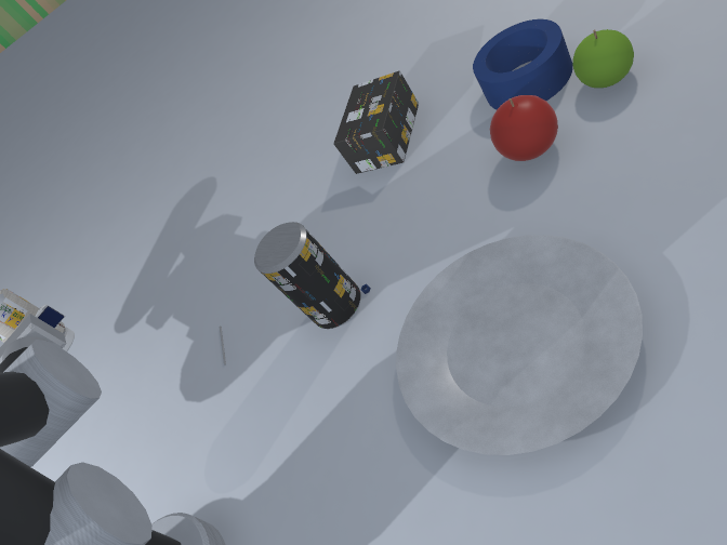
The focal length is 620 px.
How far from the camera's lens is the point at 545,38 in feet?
2.471

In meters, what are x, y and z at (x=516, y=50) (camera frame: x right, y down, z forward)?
(0.195, -0.283, 0.792)

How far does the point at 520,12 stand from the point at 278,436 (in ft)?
2.176

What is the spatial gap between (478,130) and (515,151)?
4.64 inches

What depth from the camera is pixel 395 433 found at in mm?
583

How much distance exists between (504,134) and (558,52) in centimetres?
14.0

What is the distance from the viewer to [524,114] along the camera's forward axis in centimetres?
65.4

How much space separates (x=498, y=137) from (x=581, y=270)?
185 mm

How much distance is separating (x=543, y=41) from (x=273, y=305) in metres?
0.467

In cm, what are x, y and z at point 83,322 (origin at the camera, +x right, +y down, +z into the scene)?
(-45.9, 8.3, 99.8)

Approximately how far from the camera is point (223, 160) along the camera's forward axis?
1077mm

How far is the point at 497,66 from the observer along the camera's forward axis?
2.607ft

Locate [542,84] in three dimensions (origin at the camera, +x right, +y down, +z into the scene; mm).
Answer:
(209, -219, 728)

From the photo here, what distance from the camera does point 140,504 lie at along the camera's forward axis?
55.2cm

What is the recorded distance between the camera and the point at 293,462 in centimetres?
62.3

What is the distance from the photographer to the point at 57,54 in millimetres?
2205

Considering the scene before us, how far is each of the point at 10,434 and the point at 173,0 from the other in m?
1.617

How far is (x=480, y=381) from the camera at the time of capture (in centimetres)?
56.5
